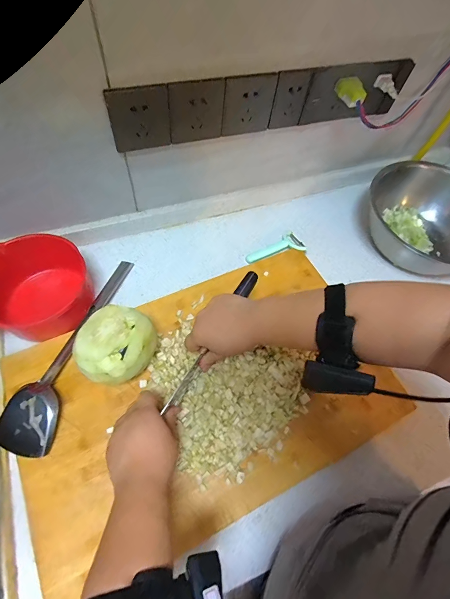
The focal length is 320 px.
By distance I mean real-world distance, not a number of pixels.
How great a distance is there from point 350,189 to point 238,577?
0.782 metres

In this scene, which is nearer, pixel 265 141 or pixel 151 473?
pixel 151 473

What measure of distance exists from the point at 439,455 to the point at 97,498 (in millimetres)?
506

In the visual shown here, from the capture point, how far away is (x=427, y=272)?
0.633m

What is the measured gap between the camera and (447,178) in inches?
27.47

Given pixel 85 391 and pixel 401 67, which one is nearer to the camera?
pixel 85 391

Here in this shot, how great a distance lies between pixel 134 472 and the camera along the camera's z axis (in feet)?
1.048

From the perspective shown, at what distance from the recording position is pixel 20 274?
0.525 m

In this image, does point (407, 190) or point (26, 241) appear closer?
point (26, 241)

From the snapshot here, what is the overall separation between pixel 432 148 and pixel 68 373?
99.3 centimetres

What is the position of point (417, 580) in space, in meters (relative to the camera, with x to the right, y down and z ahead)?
(0.116, 0.169, 0.193)

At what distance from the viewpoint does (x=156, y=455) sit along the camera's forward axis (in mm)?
338

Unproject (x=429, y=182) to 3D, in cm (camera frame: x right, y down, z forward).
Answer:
(45.1, -25.8, 70.7)

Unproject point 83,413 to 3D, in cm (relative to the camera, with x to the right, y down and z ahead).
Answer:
(-20.7, 16.7, 46.8)

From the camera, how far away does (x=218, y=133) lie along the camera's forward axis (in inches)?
21.25

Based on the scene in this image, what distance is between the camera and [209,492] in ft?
1.418

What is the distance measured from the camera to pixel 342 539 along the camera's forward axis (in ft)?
1.122

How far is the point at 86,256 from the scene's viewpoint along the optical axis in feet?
2.053

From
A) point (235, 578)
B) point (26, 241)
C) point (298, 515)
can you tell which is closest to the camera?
point (235, 578)

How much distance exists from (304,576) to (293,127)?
654 millimetres

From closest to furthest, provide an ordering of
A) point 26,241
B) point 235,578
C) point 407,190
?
1. point 235,578
2. point 26,241
3. point 407,190

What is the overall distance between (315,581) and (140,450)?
0.215 metres

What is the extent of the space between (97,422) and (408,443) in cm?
48.5
